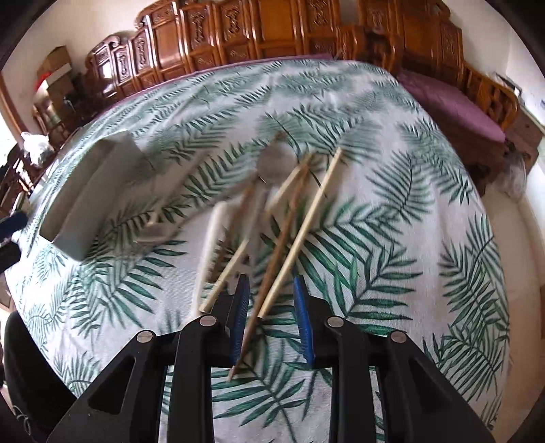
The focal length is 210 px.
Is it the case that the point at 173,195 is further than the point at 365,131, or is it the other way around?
the point at 365,131

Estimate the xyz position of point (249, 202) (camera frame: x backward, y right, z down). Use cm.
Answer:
(-19.8, -2.1, -2.6)

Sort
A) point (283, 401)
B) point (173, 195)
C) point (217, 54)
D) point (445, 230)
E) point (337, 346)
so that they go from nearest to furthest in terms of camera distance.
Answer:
point (337, 346) < point (283, 401) < point (445, 230) < point (173, 195) < point (217, 54)

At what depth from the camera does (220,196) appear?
20.7cm

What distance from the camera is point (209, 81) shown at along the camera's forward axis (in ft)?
1.43

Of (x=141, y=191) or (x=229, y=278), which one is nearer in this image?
(x=229, y=278)

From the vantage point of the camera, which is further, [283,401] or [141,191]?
[141,191]

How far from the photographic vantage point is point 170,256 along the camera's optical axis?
0.18m

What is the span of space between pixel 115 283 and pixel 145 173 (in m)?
0.16

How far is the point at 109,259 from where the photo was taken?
7.33 inches

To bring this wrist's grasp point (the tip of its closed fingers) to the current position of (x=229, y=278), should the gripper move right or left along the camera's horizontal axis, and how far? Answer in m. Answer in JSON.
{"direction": "left", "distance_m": 0.033}

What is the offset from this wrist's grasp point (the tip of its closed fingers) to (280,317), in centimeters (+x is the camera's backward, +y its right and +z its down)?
(-1.1, 0.5, 2.6)

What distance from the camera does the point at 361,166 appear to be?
20.6 cm

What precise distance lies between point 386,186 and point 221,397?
23.6 cm

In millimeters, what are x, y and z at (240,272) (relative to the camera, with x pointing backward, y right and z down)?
(-159, -24, 32)

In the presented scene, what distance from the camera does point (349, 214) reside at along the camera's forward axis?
0.581 feet

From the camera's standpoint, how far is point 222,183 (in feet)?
0.71

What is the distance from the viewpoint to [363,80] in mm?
348

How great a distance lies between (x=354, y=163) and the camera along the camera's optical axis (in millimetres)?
210

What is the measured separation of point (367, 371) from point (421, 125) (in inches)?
14.23

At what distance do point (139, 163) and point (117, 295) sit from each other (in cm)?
21.0

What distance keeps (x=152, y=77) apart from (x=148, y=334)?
1.65 metres

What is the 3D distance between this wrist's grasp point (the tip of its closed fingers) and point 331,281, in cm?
4.8

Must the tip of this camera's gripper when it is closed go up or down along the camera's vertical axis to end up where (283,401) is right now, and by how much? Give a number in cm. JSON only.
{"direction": "down", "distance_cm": 8.0}

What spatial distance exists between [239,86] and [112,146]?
11.48 inches

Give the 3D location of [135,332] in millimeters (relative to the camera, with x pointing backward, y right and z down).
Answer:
(-142, -122, 92)

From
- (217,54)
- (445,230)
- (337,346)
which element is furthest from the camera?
(217,54)
